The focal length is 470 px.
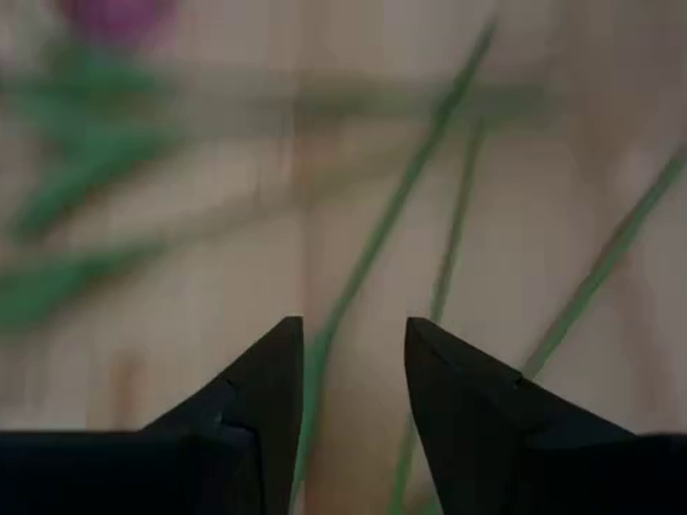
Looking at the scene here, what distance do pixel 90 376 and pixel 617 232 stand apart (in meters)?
0.238

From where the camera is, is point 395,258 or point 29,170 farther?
point 29,170

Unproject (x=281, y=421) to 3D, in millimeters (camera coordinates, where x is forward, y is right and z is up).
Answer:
(73, -10, -26)

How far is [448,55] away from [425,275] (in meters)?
0.118

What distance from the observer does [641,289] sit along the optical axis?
19.6 centimetres

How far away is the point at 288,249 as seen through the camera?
0.691 ft

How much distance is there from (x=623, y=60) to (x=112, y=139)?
25.7 cm

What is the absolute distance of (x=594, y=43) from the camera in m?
0.236

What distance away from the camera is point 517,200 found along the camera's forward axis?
0.212 metres

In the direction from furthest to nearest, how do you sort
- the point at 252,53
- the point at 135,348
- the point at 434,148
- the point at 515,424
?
1. the point at 252,53
2. the point at 434,148
3. the point at 135,348
4. the point at 515,424

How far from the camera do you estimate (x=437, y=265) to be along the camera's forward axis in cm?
20.4

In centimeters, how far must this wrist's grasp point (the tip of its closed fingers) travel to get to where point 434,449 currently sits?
3.0

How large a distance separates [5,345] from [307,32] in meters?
0.217

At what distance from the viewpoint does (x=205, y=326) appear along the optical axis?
20.1cm

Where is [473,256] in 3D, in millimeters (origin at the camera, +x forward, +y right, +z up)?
(205, 56, 0)

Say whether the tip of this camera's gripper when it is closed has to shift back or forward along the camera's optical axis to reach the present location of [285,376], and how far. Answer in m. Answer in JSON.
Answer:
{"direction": "back", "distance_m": 0.034}

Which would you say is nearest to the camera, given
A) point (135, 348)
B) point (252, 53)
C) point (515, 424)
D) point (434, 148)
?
point (515, 424)

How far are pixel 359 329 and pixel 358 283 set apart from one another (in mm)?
20

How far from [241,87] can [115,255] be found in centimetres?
10.7

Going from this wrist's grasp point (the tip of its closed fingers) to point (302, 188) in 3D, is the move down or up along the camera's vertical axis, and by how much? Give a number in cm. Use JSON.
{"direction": "up", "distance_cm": 5.3}

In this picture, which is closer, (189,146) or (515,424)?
(515,424)

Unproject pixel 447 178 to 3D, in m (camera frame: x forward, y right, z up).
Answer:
(0.217, 0.048, 0.037)

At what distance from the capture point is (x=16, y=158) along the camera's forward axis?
0.236 metres

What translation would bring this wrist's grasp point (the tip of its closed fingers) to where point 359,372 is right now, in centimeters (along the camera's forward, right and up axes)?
(8.2, 0.3, -2.8)

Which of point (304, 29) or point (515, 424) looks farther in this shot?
point (304, 29)

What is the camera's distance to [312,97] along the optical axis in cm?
23.6

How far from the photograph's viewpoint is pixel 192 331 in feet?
0.660
